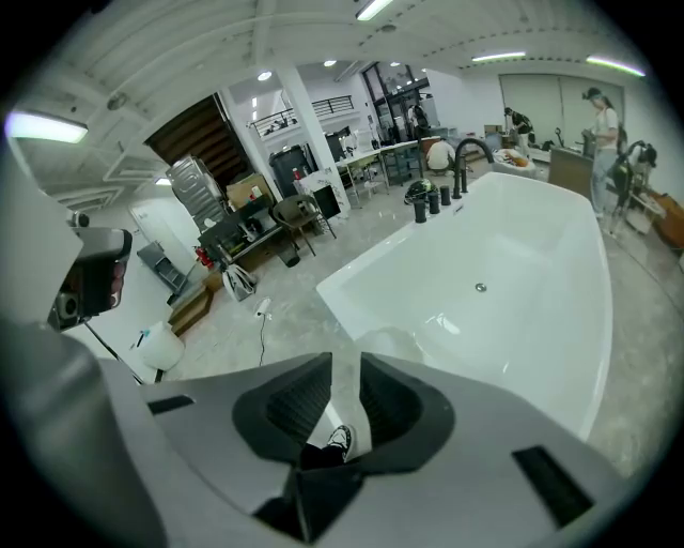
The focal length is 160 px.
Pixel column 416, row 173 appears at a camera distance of 3.06 m.
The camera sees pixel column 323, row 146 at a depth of 2.08 m.
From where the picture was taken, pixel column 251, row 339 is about 1.24 m away.
